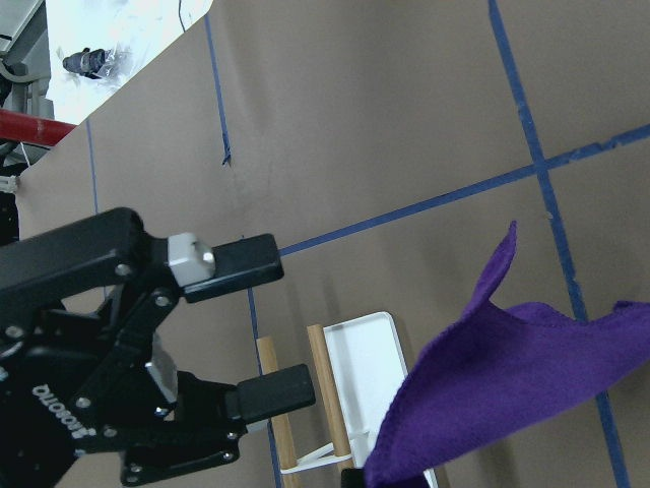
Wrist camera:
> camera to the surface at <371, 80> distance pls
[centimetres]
54.1 centimetres
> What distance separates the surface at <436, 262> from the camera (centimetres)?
48.5 centimetres
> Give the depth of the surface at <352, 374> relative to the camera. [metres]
0.546 metres
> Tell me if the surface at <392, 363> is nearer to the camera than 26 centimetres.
no
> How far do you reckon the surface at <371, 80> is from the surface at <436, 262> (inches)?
8.8 inches
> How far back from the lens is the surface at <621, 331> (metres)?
0.310 metres
